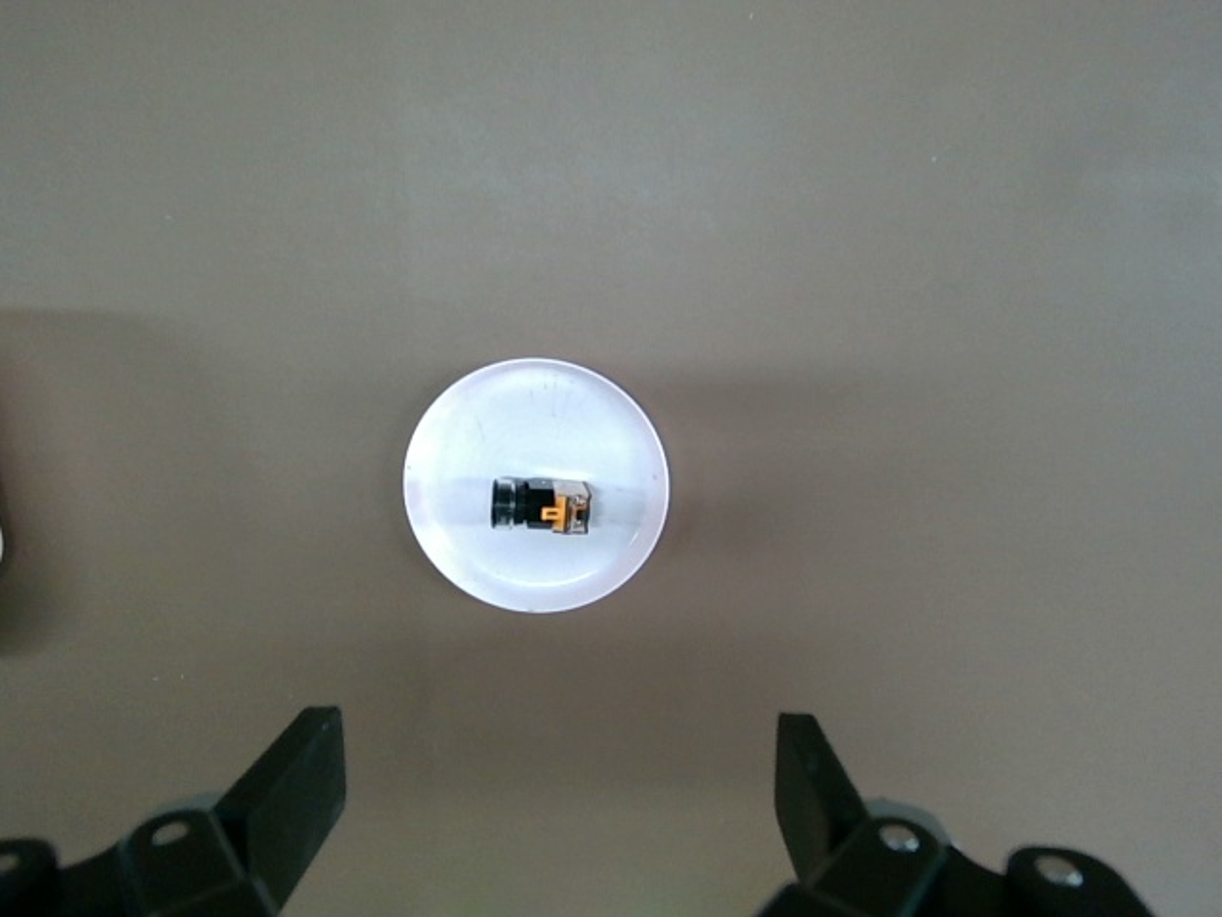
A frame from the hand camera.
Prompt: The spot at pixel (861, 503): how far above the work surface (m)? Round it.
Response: 0.00

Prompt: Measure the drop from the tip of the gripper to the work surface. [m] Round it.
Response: 0.37

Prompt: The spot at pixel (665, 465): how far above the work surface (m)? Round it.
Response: 0.02

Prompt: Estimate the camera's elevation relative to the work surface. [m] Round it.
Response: 0.51

